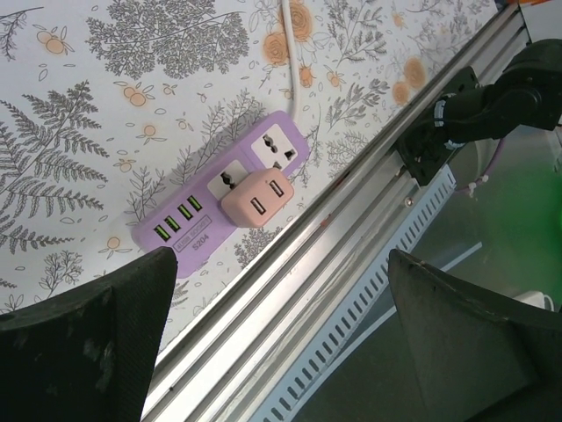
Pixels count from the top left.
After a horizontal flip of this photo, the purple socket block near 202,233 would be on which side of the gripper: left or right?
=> right
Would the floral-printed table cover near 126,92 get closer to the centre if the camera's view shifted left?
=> yes
